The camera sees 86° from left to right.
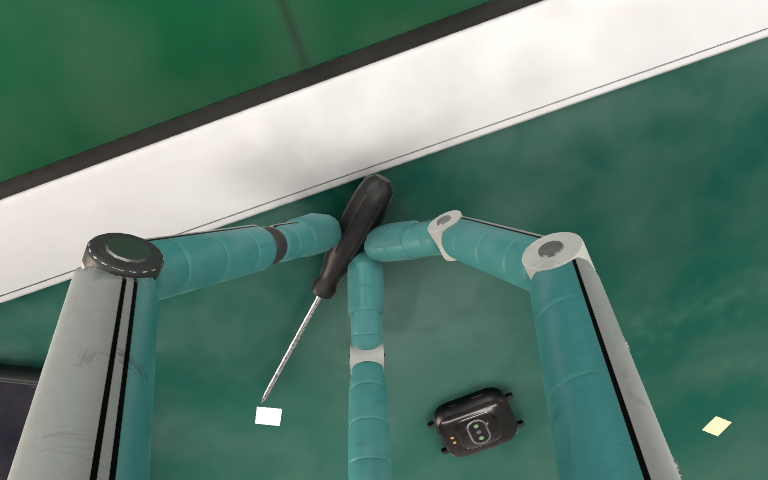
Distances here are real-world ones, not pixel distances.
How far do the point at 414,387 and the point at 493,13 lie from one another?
0.19 m

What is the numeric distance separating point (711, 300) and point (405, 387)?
16.9 centimetres

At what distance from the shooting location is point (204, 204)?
0.589ft

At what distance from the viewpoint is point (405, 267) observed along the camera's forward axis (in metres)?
0.20

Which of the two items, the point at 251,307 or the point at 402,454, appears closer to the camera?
the point at 251,307

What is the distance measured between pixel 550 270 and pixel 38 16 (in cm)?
19.8

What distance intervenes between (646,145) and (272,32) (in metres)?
0.17

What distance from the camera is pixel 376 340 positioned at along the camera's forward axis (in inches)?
6.36

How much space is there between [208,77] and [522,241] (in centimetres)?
13.8

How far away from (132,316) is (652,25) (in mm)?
201

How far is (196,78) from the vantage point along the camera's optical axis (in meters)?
0.17

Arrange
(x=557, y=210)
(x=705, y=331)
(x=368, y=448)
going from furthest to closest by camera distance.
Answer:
(x=705, y=331) > (x=557, y=210) > (x=368, y=448)

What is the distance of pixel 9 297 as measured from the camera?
7.51 inches

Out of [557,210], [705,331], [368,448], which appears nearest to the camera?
[368,448]

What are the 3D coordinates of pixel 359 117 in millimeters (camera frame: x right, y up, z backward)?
(-10, 50, -170)

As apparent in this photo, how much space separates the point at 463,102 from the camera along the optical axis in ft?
0.56

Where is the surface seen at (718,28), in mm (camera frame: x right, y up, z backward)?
(134, 84, -165)

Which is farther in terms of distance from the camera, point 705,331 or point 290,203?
point 705,331

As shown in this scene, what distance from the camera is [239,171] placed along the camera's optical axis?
175 mm

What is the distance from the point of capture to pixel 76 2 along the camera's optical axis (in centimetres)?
15.3

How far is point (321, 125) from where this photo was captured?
170mm

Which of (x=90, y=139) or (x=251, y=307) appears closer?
(x=90, y=139)

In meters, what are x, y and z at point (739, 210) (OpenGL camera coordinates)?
(0.171, 0.014, -0.199)
